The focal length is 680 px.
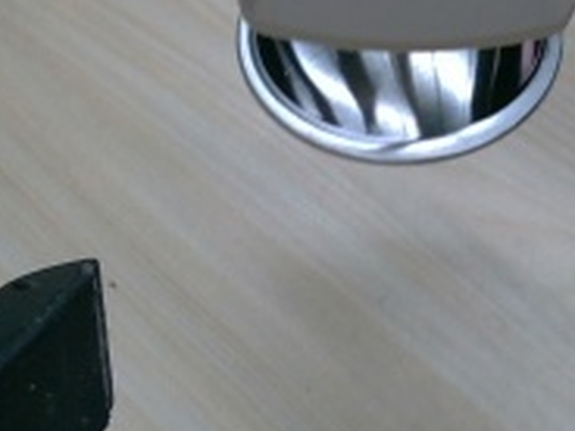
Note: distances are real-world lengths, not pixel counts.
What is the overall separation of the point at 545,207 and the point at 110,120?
0.189 meters

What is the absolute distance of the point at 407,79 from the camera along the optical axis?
0.293 metres

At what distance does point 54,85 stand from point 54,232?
7.7cm

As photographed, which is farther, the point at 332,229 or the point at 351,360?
the point at 332,229

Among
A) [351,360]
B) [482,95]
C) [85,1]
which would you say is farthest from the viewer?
[85,1]

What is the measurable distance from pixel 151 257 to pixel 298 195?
0.063 m

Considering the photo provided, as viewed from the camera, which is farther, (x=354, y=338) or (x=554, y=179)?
(x=554, y=179)

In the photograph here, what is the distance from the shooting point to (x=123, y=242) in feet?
0.905

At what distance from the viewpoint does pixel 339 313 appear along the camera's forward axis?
250mm

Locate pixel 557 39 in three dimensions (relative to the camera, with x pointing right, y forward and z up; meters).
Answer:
(0.121, 0.299, 0.079)

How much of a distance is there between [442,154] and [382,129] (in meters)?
0.027

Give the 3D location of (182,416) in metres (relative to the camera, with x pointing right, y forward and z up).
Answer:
(-0.036, 0.237, -0.070)

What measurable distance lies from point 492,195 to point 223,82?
0.424 ft

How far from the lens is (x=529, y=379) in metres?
0.229

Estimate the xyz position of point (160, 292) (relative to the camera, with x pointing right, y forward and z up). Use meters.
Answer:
(-0.048, 0.262, -0.029)

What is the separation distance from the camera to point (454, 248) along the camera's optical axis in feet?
0.846

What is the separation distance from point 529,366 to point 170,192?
15.7 cm

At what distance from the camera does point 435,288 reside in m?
0.250

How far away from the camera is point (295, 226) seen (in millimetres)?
271

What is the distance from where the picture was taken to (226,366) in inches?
9.61

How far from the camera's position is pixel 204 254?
0.269 m

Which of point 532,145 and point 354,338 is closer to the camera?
point 354,338

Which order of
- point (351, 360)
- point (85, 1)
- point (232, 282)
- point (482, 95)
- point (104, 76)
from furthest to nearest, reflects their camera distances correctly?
point (85, 1), point (104, 76), point (482, 95), point (232, 282), point (351, 360)
